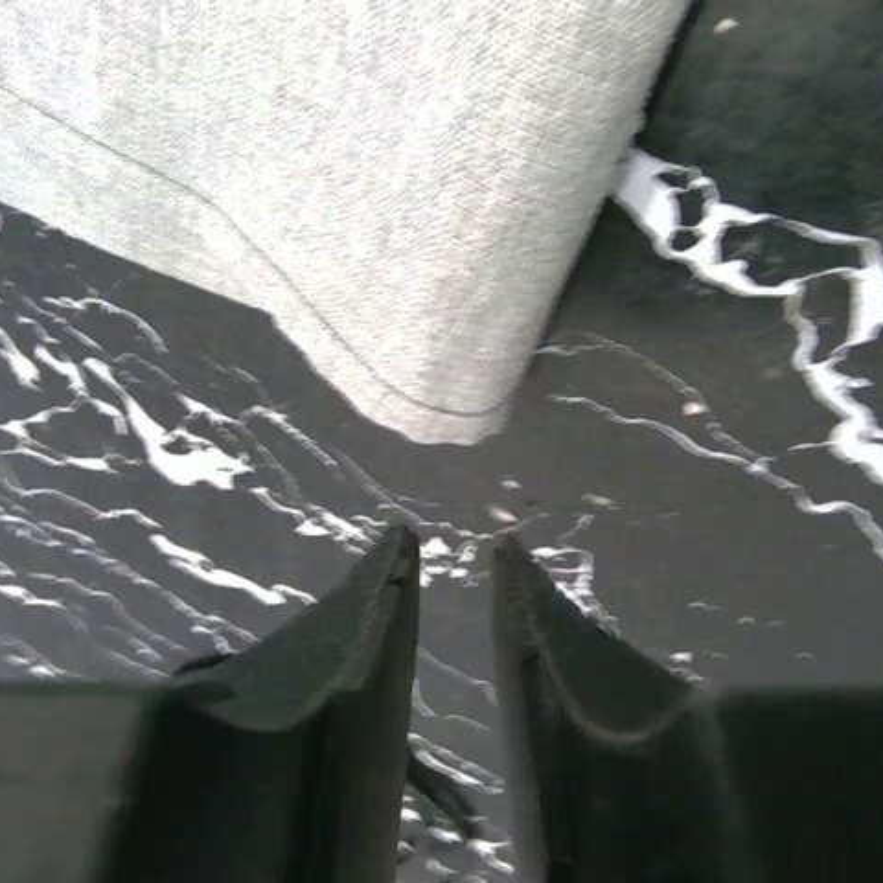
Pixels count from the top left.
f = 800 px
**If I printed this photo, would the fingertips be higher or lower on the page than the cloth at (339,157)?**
lower

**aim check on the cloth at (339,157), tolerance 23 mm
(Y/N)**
N

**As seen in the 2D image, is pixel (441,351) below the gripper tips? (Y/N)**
N

